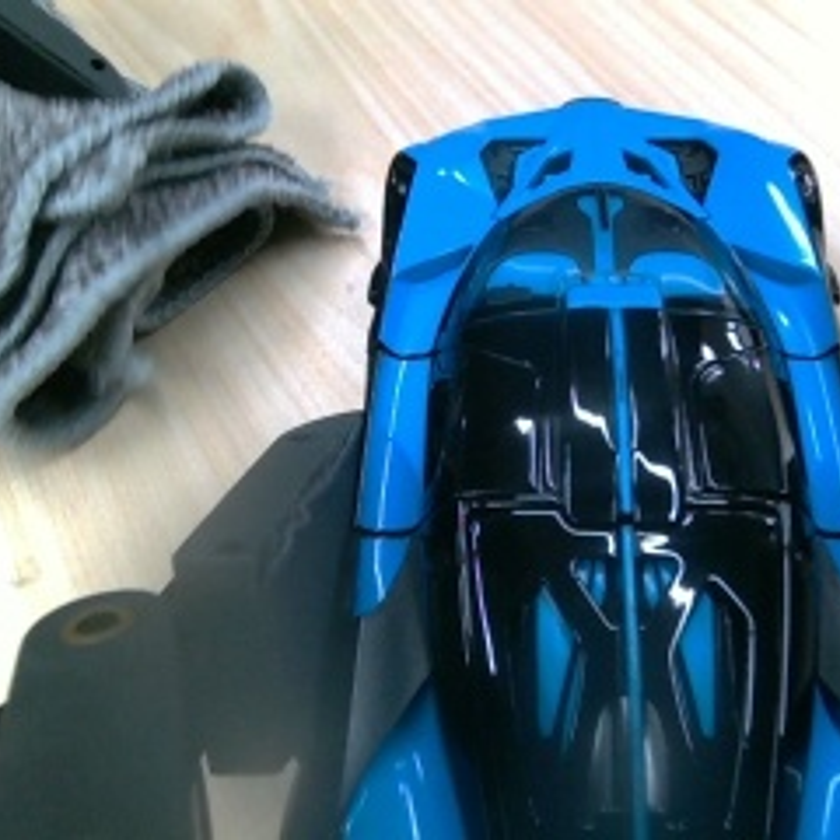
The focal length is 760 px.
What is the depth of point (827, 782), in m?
0.066
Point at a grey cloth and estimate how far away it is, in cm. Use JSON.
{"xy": [120, 197], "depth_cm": 13.3}
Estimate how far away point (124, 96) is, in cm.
17.5
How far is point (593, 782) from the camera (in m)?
0.068
